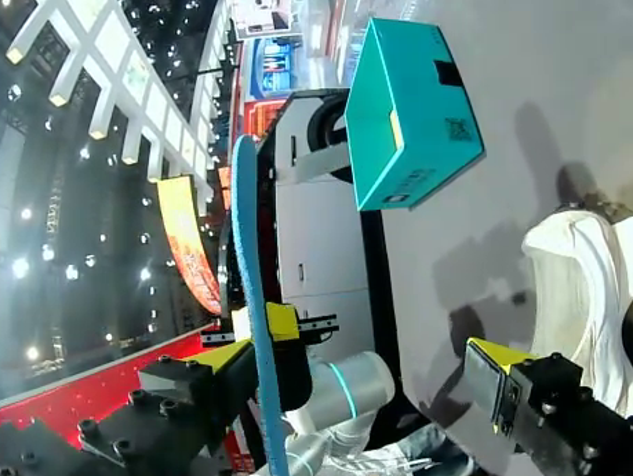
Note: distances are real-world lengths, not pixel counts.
If I drew a straight line from the spot at pixel (175, 42) to the spot at pixel (567, 333), how long would it be? -> approximately 884.6 cm
By what amount is the spot at pixel (175, 42) deeper than the spot at pixel (599, 166)? -> approximately 573.0 cm
Who's closer to the camera, the spot at pixel (567, 333) or the spot at pixel (440, 46)? -> the spot at pixel (567, 333)
Q: distance between the spot at pixel (517, 149) and the spot at pixel (334, 193)? -> approximately 253.3 cm
Checking: how far is the spot at pixel (517, 149) from my camera right now? -> approximately 31.0 cm
If you measured from the camera, would the spot at pixel (334, 193) or the spot at pixel (419, 312) be closer? -> the spot at pixel (419, 312)
